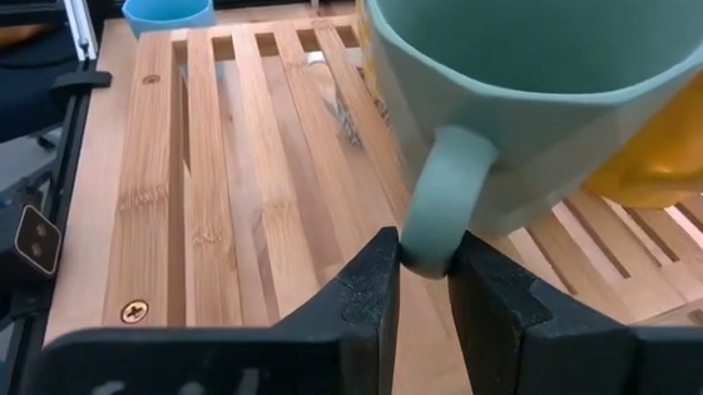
For my lab report, what is the width of the handle at (464, 154)?

1.4 centimetres.

between the mug at (543, 42) and the handle at (464, 154) which is further from camera

The mug.

longest dimension the handle at (464, 154)

3.5 centimetres.

